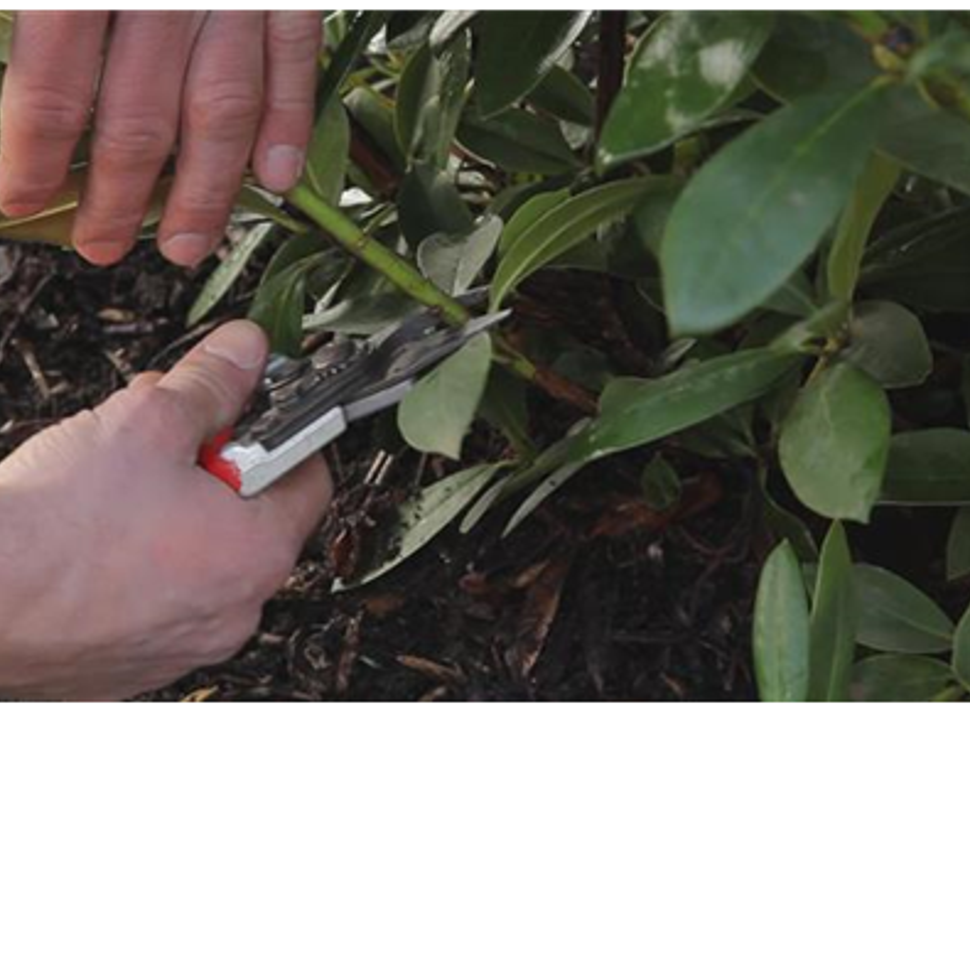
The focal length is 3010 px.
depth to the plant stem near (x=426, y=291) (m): 0.81
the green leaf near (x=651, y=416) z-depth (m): 0.75
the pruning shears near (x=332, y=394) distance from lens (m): 0.81
